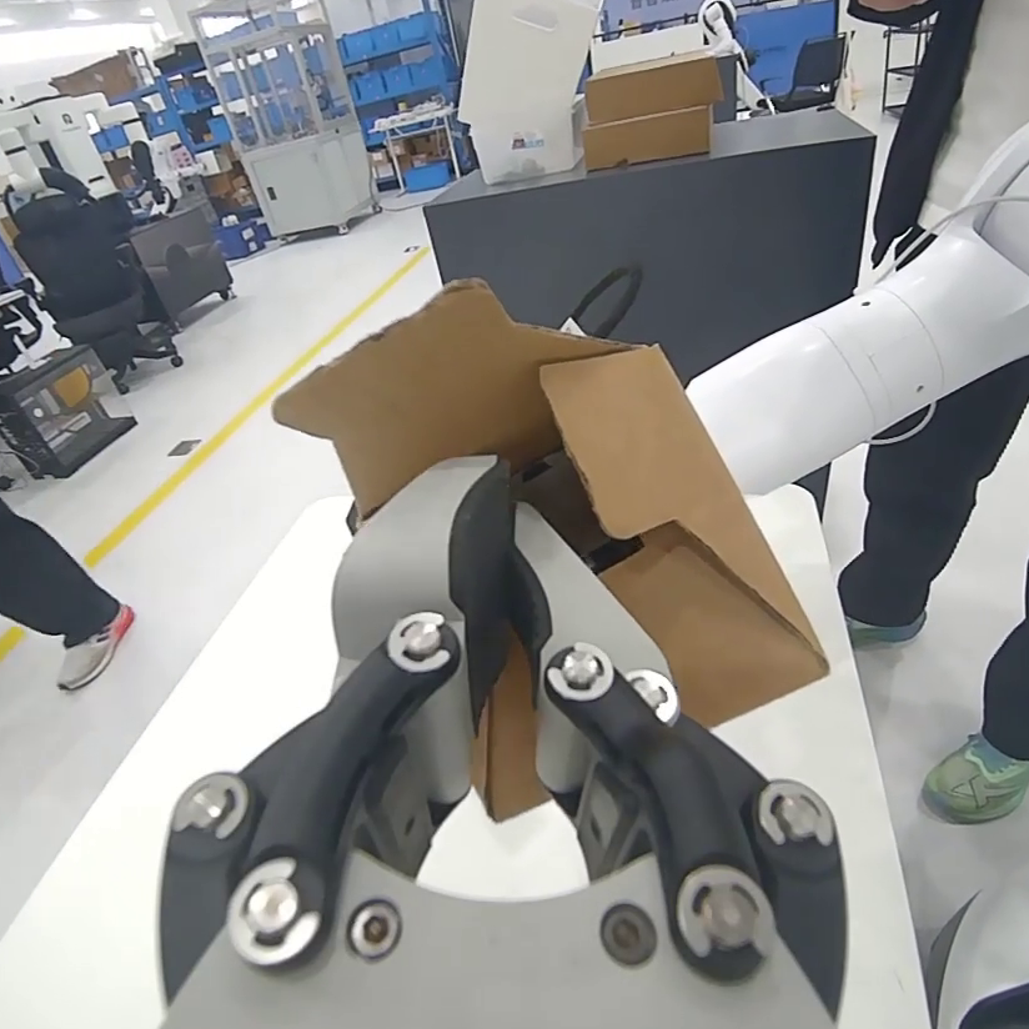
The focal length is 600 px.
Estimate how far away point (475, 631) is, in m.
0.108
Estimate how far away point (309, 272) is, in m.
4.638
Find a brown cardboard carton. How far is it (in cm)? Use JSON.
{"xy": [684, 79], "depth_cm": 91.4}
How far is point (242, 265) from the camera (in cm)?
541.7
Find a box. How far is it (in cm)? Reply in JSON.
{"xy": [678, 134], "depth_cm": 95.8}
